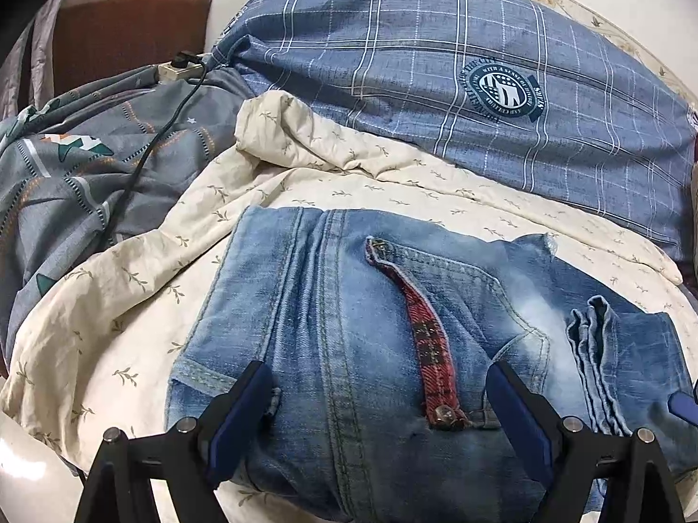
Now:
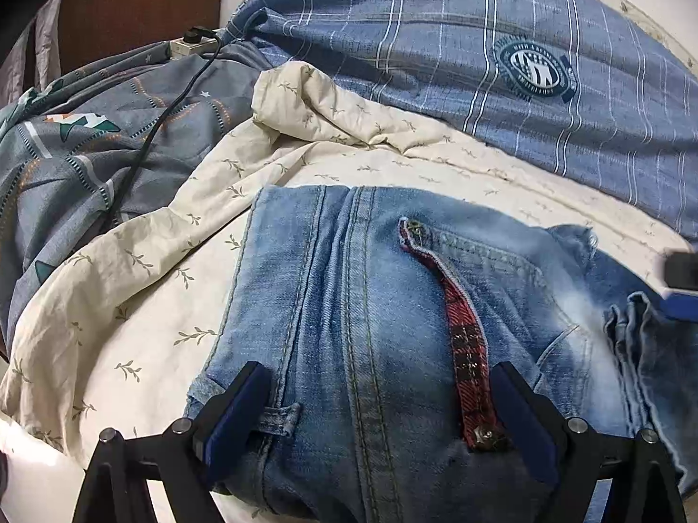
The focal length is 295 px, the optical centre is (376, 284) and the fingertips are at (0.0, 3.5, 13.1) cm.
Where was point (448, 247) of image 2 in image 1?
[410, 260]
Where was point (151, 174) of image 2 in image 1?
[142, 198]
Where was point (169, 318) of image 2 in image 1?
[162, 330]
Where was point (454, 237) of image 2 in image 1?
[415, 252]
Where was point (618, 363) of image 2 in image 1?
[579, 362]
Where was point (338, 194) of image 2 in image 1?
[313, 214]
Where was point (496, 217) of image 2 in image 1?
[456, 234]
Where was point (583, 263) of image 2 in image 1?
[541, 272]
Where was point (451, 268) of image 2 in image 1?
[411, 278]
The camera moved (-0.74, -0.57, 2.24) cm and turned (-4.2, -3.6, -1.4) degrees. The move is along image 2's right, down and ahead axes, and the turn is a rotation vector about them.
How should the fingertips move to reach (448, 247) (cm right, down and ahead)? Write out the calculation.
In image 1: (410, 260)
Lens distortion: too large to triangulate
Estimated depth ≈ 15.1 cm
Right of the camera ≈ 3.8 cm
Down from the camera ≈ -2.0 cm
Offset = (right, down, depth) - fingertips = (3.8, -2.0, 15.1) - (0.0, 3.5, 13.1) = (3.8, -5.5, 2.0) cm
Between the fingers? no
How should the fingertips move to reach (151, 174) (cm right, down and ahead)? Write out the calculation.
In image 1: (142, 198)
Lens distortion: too large to triangulate
Estimated depth ≈ 19.5 cm
Right of the camera ≈ -20.4 cm
Down from the camera ≈ -10.0 cm
Offset = (right, down, depth) - fingertips = (-20.4, -10.0, 19.5) - (0.0, 3.5, 13.1) = (-20.4, -13.5, 6.4) cm
Between the fingers? no
